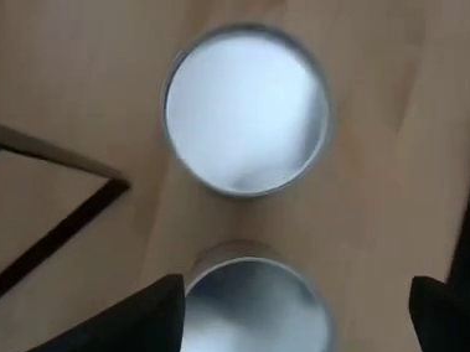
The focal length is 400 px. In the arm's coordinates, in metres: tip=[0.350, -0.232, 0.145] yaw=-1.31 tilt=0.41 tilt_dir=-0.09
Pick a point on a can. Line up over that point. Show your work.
Can: at (254, 329)
Where the gripper would land: (275, 279)
Error right in the picture ≈ -0.007 m
Error up in the picture ≈ -0.020 m
Picture right, in the arm's axes = (cos(yaw), sin(yaw)) = (cos(-1.31), sin(-1.31)) = (0.258, -0.966)
Picture up, in the arm's axes = (-sin(yaw), cos(yaw)) = (0.966, 0.258)
Move = error right × picture right + error up × picture up = -0.007 × (0.258, -0.966) + (-0.020) × (0.966, 0.258) = (-0.021, 0.002) m
New position = tip + move = (0.350, -0.232) + (-0.021, 0.002) = (0.329, -0.230) m
Length of the move = √((-0.021)² + 0.002²) = 0.021 m
Lined up already (within 0.02 m)? 0.021 ≥ 0.02, so no
